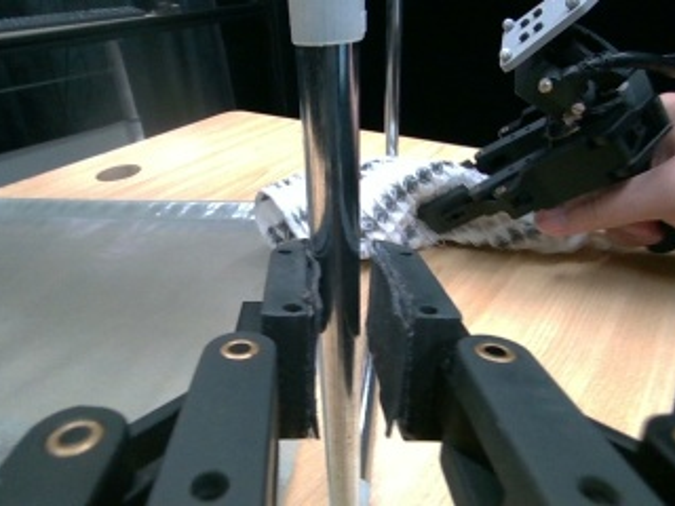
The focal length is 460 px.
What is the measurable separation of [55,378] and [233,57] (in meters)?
1.353

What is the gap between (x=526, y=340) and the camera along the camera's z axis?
0.252m

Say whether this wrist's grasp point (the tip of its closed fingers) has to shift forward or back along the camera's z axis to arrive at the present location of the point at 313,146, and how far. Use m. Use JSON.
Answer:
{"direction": "back", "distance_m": 0.027}

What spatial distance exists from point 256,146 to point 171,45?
1763mm

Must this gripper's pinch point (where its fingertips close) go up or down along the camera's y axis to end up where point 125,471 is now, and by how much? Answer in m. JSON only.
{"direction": "down", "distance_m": 0.020}

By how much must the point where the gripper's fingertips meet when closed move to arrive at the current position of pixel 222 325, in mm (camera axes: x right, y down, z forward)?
(-69, 36, 155)

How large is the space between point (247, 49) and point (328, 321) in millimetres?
1491

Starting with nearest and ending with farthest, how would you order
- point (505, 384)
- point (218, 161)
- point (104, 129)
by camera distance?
point (505, 384) → point (218, 161) → point (104, 129)

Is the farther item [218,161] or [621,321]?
[218,161]

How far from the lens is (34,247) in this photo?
360 millimetres

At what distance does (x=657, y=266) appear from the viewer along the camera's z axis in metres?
0.306

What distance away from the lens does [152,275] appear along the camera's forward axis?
0.319m

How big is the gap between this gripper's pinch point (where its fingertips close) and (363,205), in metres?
0.200

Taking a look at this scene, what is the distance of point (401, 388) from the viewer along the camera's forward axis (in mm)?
82

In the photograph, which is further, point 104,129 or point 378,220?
point 104,129

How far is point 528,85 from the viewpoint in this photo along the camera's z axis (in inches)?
9.35

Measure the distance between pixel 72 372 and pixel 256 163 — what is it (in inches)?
12.45

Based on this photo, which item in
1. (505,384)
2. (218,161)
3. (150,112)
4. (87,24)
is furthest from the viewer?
(150,112)

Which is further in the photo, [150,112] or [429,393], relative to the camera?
[150,112]

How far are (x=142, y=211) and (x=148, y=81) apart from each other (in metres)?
1.778

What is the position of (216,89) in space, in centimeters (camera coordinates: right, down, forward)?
(-60.0, -80.5, 220.7)

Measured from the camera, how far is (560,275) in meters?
0.302

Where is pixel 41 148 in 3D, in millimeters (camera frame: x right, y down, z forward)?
(-1061, -375, 1544)

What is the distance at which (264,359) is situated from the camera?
69mm

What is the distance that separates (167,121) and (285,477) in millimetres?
2135

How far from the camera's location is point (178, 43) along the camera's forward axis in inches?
78.83

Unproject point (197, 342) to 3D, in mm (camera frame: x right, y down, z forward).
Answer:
(-81, 51, 257)
